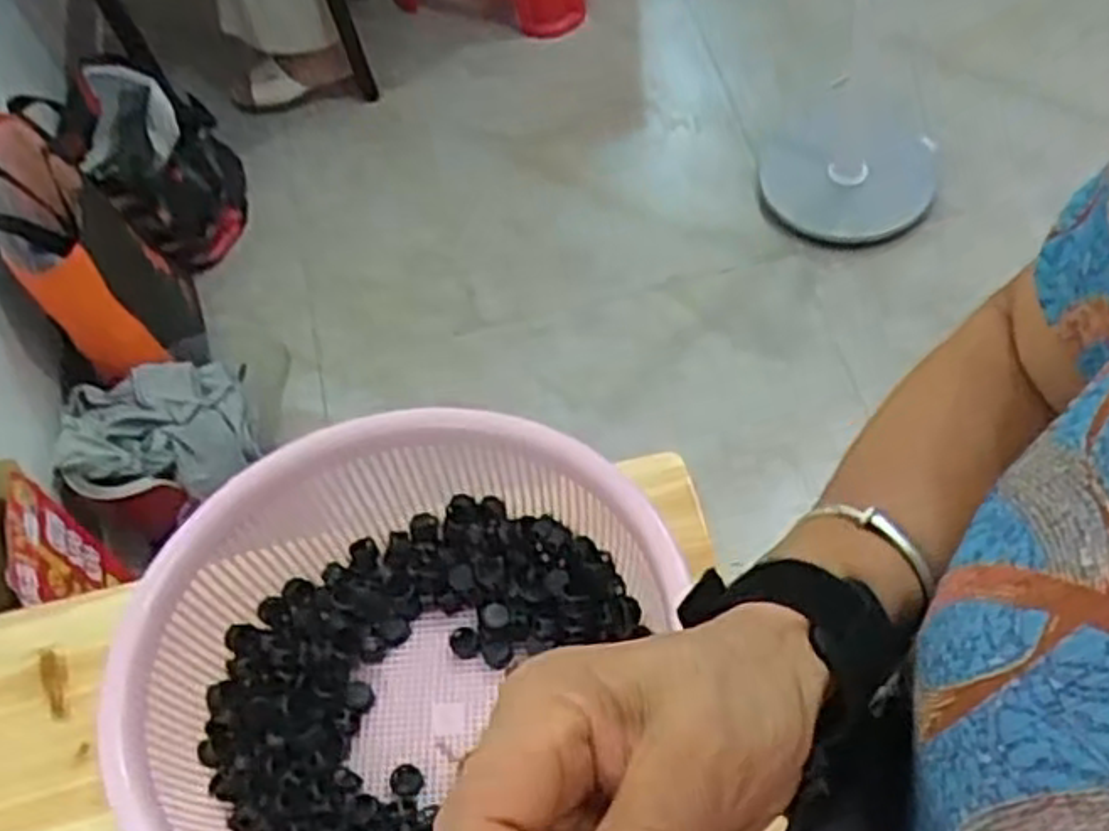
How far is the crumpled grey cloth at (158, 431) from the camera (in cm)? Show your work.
Opposite edges: (54, 457), (263, 451)
Real size ≈ 29.7 cm
Apparent size = √((263 - 54)² + (457 - 451)²) = 209 px
Focal length ≈ 1060 px
Depth = focal length · real size / apparent size = 1060 · 29.7 / 209 = 150.6 cm
